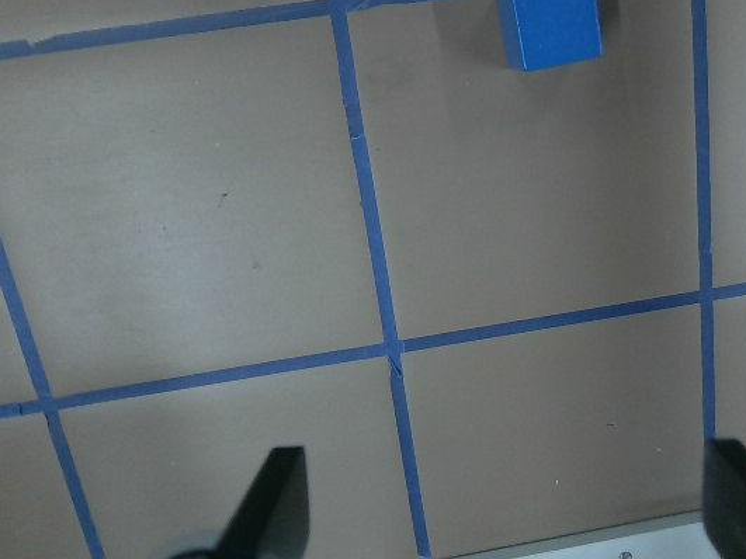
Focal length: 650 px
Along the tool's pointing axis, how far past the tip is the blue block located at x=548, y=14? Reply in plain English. The remaining forward travel before the fingers are even with the blue block located at x=548, y=14 is 24.3 centimetres.
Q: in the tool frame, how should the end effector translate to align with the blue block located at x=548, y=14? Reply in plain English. For the TCP to aim directly at the blue block located at x=548, y=14, the required in-plane correction is 4.3 centimetres to the right and 15.7 centimetres up.
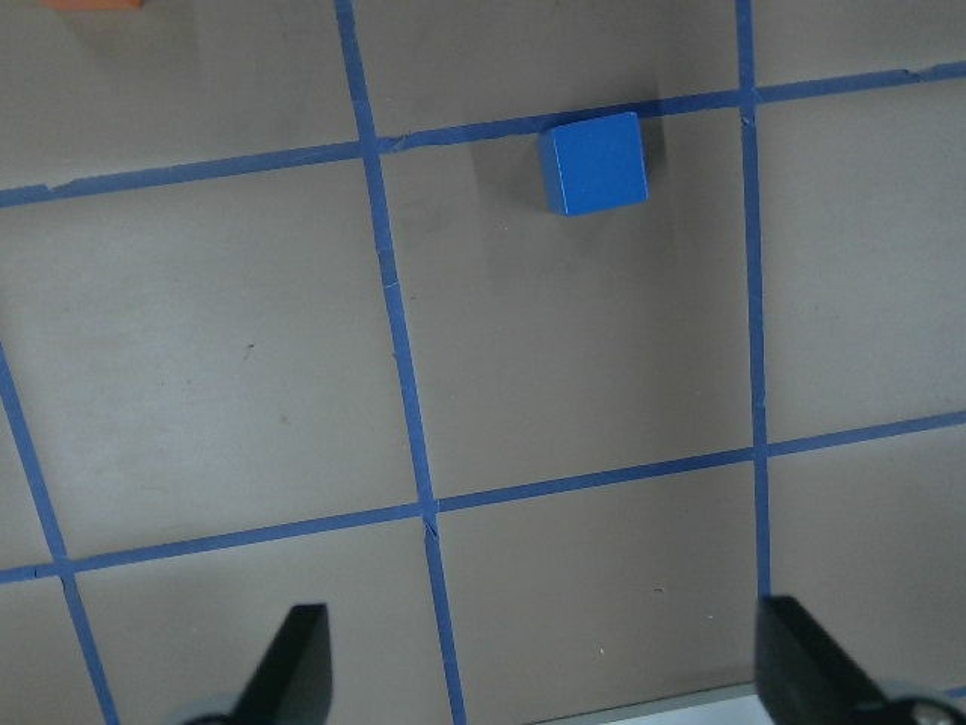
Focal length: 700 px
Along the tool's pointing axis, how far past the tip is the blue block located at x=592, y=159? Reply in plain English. The remaining forward travel before the fingers are even with the blue block located at x=592, y=159 is 25.2 centimetres.
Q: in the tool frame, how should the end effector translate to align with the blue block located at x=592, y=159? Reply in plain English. For the TCP to aim directly at the blue block located at x=592, y=159, the required in-plane correction is 4.6 centimetres to the right and 14.8 centimetres up.
